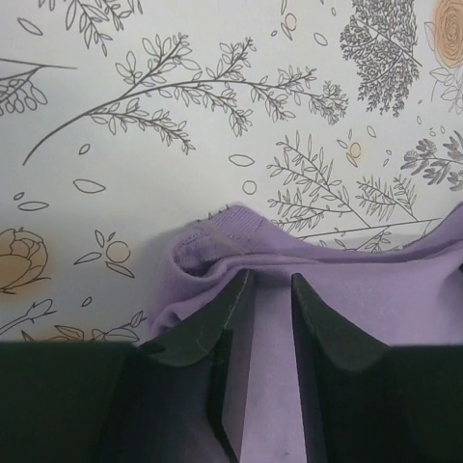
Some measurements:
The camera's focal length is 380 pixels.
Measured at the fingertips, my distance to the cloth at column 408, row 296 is 9.9 centimetres.
